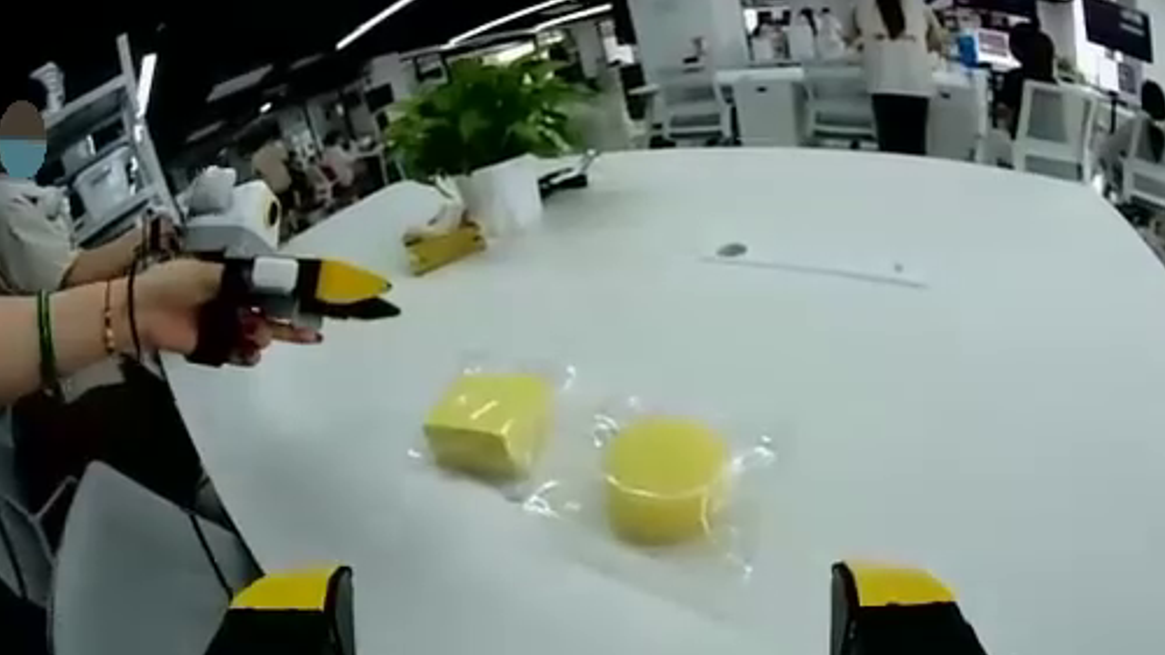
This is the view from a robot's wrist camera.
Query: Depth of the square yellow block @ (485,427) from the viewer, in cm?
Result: Around 35.4 cm.
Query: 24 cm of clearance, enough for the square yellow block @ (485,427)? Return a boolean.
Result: True
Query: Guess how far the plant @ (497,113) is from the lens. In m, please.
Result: Around 0.732 m.
